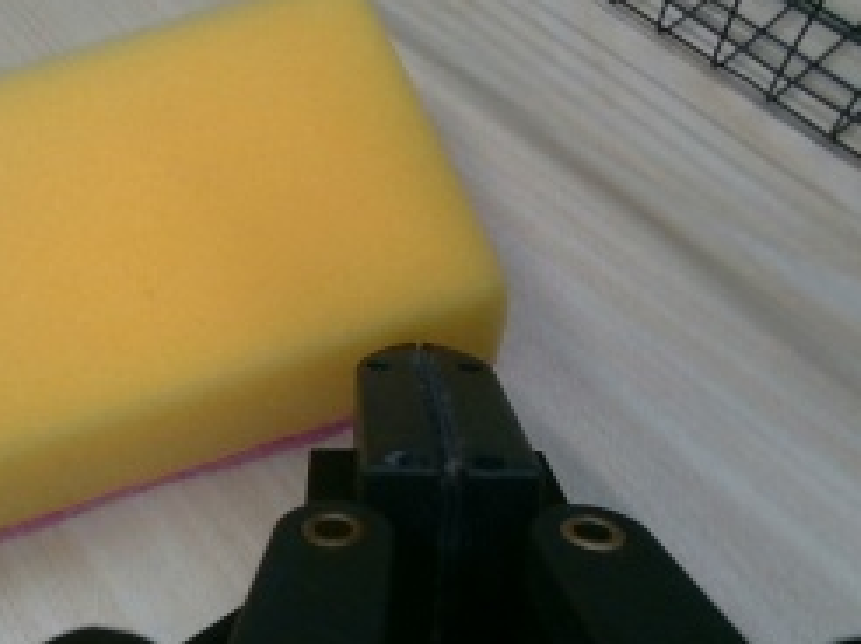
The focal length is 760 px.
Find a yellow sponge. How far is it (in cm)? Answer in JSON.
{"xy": [82, 260], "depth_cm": 10.8}
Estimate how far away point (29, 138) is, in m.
0.119
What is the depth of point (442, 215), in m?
0.106
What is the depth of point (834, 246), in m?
0.133
